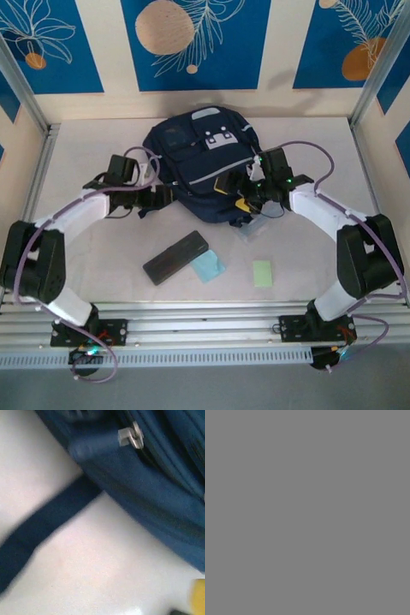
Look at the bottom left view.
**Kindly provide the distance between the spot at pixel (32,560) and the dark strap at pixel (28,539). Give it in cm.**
Somewhere around 1.6cm.

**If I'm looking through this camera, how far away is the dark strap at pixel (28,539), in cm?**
It's about 16.1cm away.

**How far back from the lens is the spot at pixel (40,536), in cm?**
Maybe 16.6cm.

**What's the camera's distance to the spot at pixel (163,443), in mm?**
134mm.

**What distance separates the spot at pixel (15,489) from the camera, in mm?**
About 161mm.

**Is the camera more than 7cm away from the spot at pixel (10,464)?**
yes

